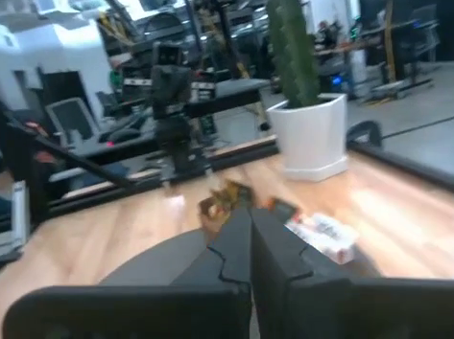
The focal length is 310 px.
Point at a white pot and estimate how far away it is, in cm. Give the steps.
Pixel: (310, 126)
Edge pixels: (307, 108), (321, 179)
Size in pixels = sqrt((321 - 307)^2 + (179 - 108)^2) = 72 px
True size: about 13.6 cm
Distance = focal length * true size / size in pixels = 310 * 13.6 / 72 = 58.6 cm
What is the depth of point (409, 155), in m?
2.547
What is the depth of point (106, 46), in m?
4.858
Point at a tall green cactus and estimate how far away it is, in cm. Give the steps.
Pixel: (291, 41)
Edge pixels: (274, 52), (313, 46)
Size in pixels = sqrt((313 - 274)^2 + (52 - 46)^2) = 39 px
True size: about 6.8 cm
Distance = focal length * true size / size in pixels = 310 * 6.8 / 39 = 54.1 cm
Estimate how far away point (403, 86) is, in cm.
450.2
